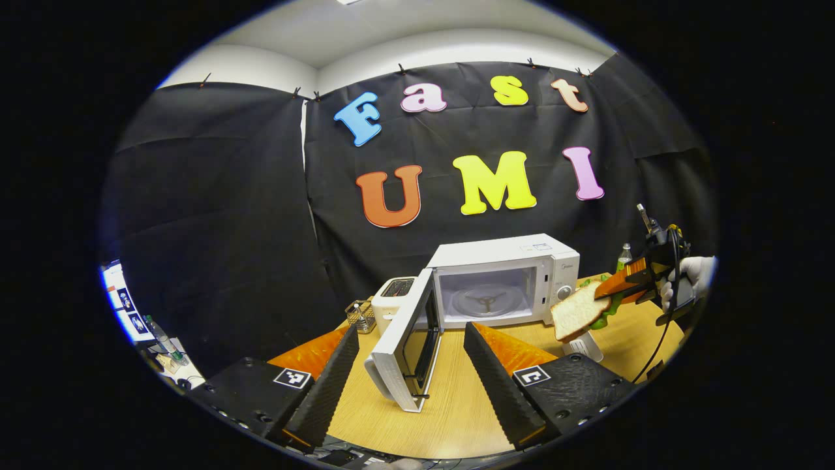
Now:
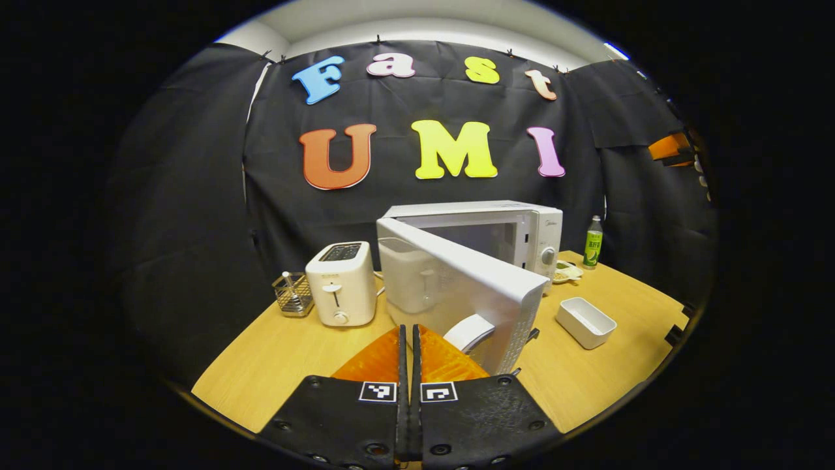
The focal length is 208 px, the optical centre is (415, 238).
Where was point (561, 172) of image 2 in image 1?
[599, 194]
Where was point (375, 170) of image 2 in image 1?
[425, 209]
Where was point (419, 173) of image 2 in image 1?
[464, 210]
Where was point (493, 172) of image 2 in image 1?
[532, 202]
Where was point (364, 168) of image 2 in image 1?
[416, 207]
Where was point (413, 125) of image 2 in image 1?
[455, 163]
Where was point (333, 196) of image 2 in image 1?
[391, 232]
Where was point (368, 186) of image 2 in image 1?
[421, 223]
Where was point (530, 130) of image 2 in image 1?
[565, 152]
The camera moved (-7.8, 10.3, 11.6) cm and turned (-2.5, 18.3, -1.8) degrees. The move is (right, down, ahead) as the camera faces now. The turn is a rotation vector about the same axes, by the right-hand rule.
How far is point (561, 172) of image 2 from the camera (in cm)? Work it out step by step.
Match in image 1: (599, 194)
Lens distortion: too large to triangulate
Depth ≈ 77.6 cm
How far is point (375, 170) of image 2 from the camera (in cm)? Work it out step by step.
Match in image 1: (425, 209)
Lens distortion: too large to triangulate
Depth ≈ 71.9 cm
